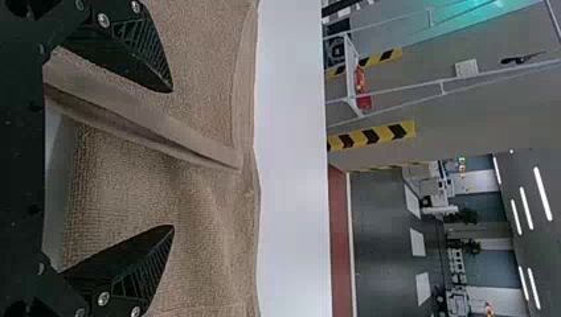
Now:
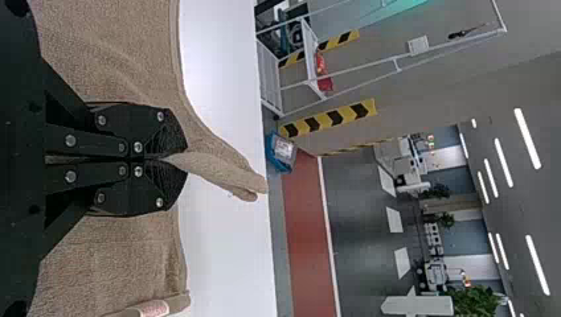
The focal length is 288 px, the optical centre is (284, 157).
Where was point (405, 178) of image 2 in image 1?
[431, 200]
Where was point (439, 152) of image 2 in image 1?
[470, 175]
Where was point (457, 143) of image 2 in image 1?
[489, 167]
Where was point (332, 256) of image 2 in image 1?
[354, 277]
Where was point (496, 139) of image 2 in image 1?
[536, 167]
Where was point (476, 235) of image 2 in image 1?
[504, 267]
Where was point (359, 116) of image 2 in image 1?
[396, 137]
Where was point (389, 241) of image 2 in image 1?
[411, 264]
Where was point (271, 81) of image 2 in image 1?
hidden
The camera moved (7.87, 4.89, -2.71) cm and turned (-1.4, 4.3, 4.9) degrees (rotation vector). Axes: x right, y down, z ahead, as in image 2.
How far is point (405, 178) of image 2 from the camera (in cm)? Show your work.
In image 1: (431, 200)
Lens distortion: small
Corrected for the turn = (431, 200) rotated by (1.4, -4.3, -4.9) degrees = (407, 180)
Disparity in x = 407 − 405 = 2 px, too small to triangulate
Estimated depth ≈ 840.3 cm
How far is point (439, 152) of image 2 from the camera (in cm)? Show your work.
In image 1: (470, 175)
Lens distortion: small
Corrected for the turn = (470, 175) rotated by (1.4, -4.3, -4.9) degrees = (441, 153)
Disparity in x = 441 − 439 = 2 px, too small to triangulate
Estimated depth ≈ 1161.9 cm
